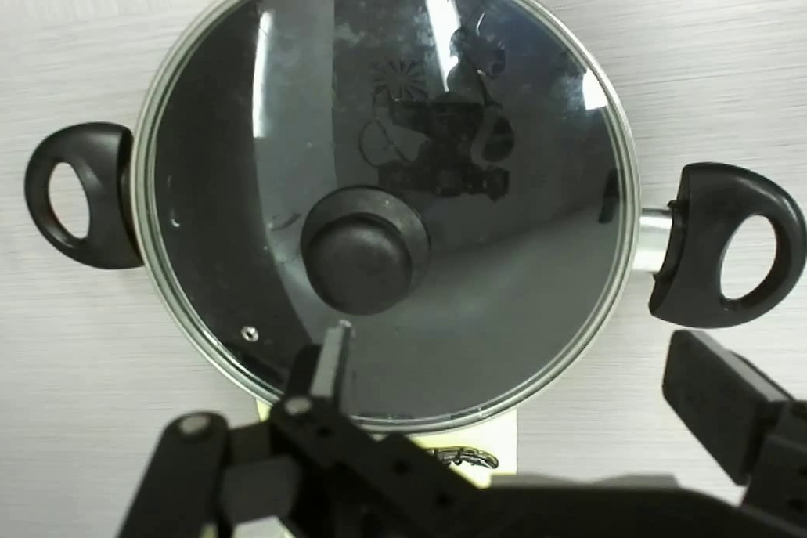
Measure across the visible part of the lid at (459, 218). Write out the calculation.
True span ≈ 24.8 cm
Edges: (136, 218), (639, 218)
Span in the image = 639 − 136 = 503 px
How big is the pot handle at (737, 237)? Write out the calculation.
True span ≈ 7.6 cm
Edges: (718, 327), (751, 172)
Span in the image = √((751 − 718)² + (327 − 172)²) = 158 px
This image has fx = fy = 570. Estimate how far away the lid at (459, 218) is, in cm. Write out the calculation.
Distance from the camera = focal length × true span ÷ span in the image = 570 × 24.8 ÷ 503 = 28.1 cm
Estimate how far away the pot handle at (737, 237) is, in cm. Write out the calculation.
Distance from the camera = focal length × true span ÷ span in the image = 570 × 7.6 ÷ 158 = 27.4 cm
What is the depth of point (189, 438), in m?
0.103
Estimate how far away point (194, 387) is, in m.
0.497
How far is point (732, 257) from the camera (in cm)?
38.1
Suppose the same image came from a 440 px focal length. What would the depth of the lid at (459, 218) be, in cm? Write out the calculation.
Distance from the camera = focal length × true span ÷ span in the image = 440 × 24.8 ÷ 503 = 21.7 cm
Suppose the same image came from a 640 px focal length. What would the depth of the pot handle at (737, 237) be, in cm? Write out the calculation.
Distance from the camera = focal length × true span ÷ span in the image = 640 × 7.6 ÷ 158 = 30.8 cm
